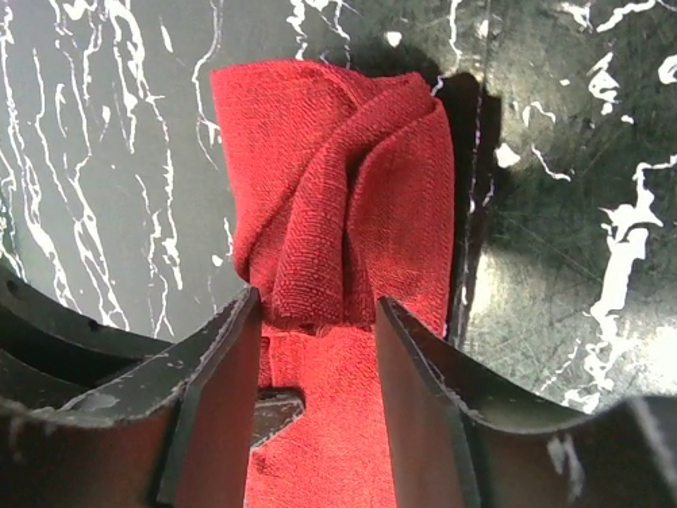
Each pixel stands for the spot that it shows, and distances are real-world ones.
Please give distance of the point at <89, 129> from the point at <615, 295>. about 240 mm
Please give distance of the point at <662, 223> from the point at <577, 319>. about 36 mm
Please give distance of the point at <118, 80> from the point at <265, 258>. about 121 mm
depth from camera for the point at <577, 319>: about 157 mm
